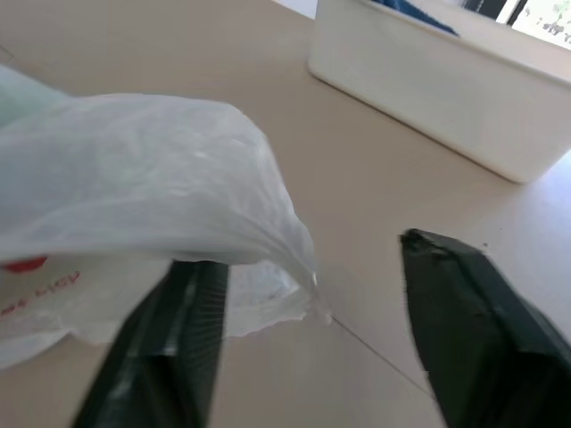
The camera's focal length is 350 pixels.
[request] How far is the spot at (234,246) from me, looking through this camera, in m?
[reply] 0.082
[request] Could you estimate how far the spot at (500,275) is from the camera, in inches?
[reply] 2.6
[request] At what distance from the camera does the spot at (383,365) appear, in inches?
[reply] 5.3
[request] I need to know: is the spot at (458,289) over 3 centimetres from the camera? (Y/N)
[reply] Y
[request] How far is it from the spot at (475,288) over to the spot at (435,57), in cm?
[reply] 25.6
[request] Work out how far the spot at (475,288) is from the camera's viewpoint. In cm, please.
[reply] 6.5
